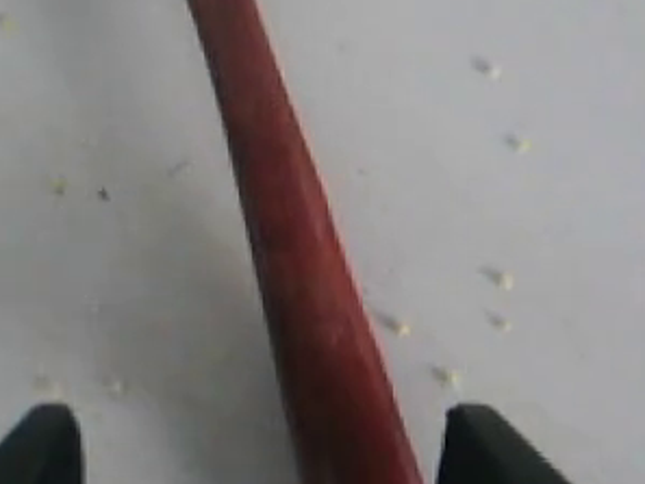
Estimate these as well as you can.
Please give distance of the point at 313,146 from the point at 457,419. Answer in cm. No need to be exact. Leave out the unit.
5
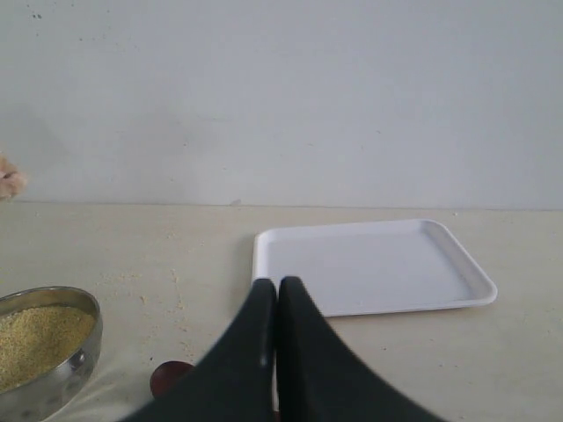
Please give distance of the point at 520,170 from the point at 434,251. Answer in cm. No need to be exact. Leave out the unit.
20
